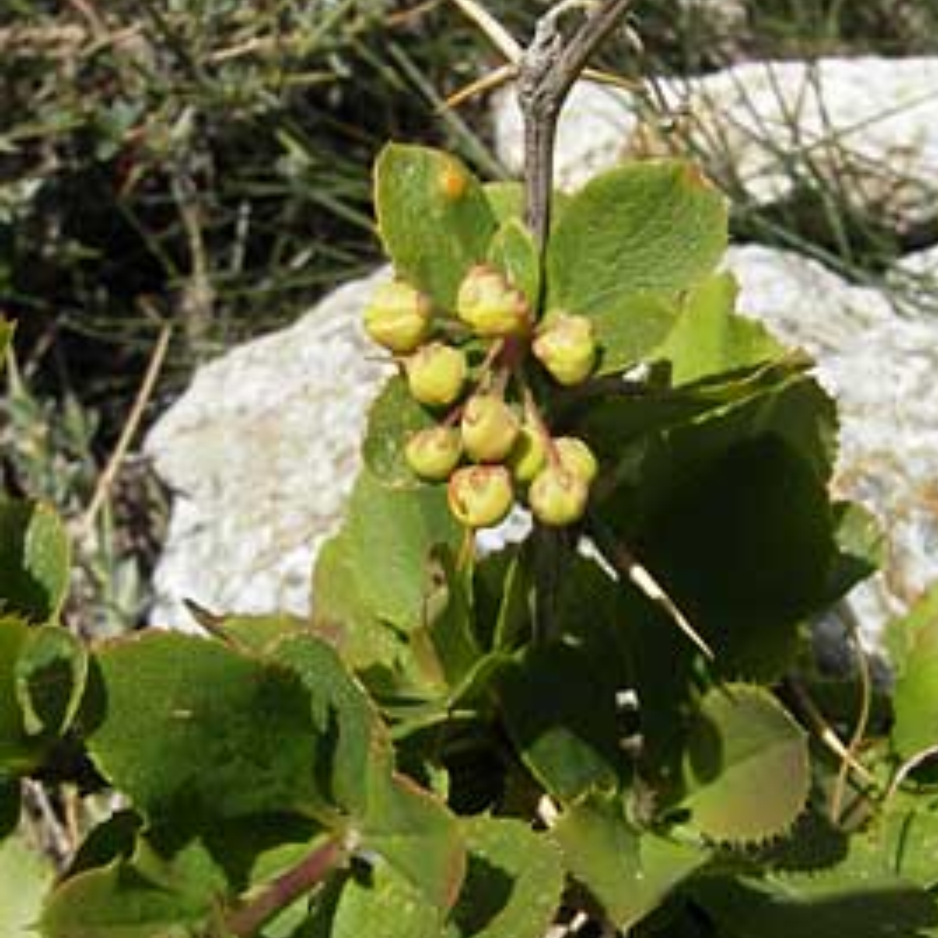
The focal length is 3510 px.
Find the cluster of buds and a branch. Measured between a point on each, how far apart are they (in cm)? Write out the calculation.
Cluster of buds: pixel (484, 397), depth ≈ 38.9 cm
Branch: pixel (610, 12), depth ≈ 38.1 cm
Offset across the image ≈ 4.4 cm
Depth offset = 38.9 - 38.1 = 0.8 cm
Straight-line distance = sqrt(offset across the image^2 + depth offset^2) = sqrt(4.4^2 + 0.8^2) = 4.5 cm
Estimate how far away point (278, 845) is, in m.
0.45
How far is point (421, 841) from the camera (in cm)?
42.1
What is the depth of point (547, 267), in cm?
41.2
